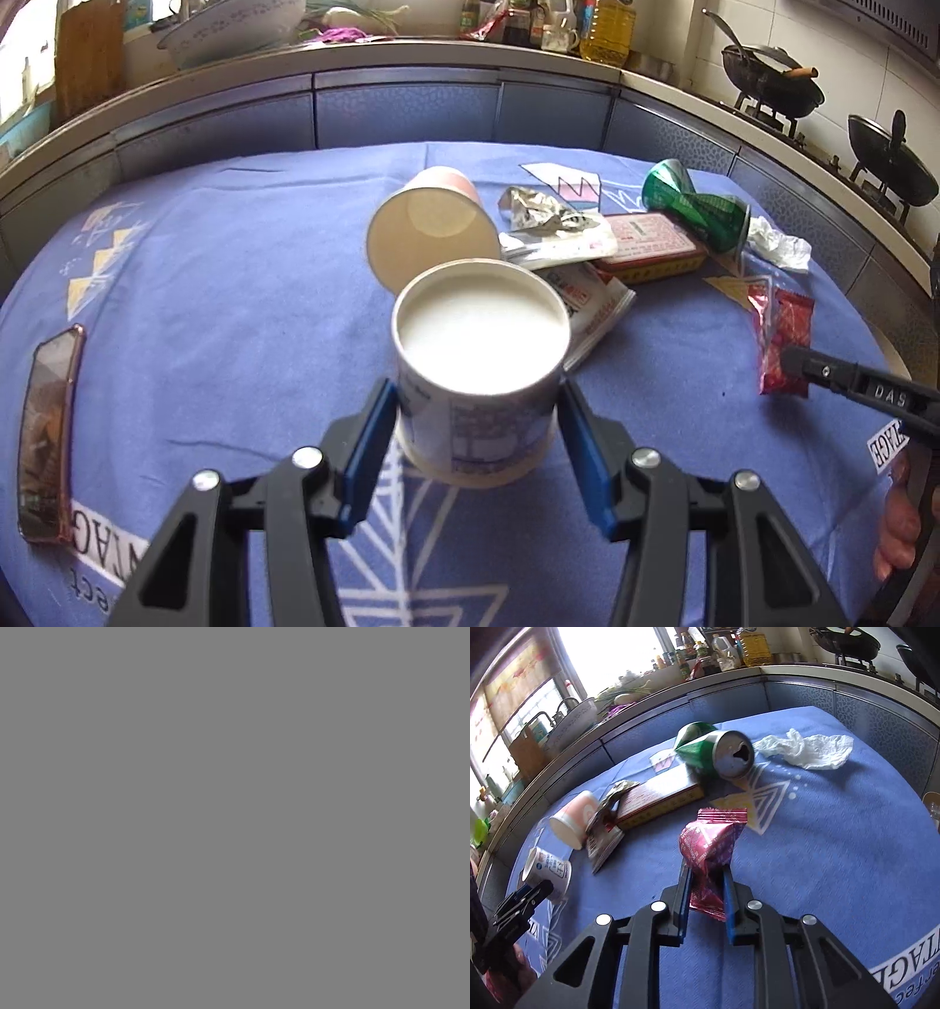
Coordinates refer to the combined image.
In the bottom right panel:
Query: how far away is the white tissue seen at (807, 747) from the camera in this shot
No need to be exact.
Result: Roughly 18 cm
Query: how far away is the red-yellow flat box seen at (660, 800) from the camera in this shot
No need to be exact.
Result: Roughly 20 cm
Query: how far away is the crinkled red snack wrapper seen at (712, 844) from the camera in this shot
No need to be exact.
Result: Roughly 11 cm
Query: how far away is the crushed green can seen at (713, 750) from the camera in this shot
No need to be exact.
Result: Roughly 16 cm
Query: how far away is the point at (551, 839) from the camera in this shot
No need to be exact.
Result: Roughly 32 cm
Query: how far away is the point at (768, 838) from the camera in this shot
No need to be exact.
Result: Roughly 15 cm
